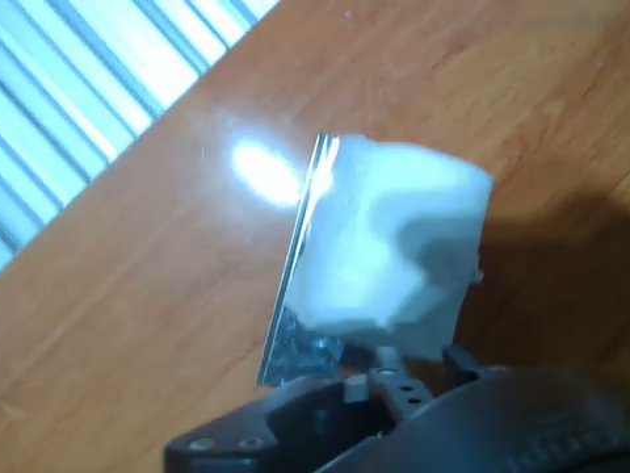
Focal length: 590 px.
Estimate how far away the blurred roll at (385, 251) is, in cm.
31.4
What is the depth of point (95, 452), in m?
0.433
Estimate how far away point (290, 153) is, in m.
0.422
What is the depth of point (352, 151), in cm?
32.5
